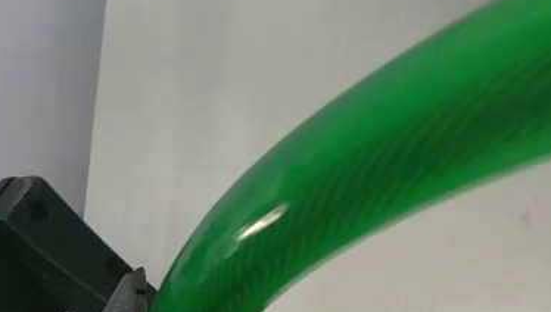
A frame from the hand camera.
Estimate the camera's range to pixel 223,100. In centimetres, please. About 55.9 cm.
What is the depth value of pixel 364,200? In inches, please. I'd estimate 3.0 in.
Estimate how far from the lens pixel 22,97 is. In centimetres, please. Roughly 75.4 cm.
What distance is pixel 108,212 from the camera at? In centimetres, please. The depth is 73.0 cm.
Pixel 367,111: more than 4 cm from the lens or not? yep
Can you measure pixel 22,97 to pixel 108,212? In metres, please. I'd say 0.180 m.
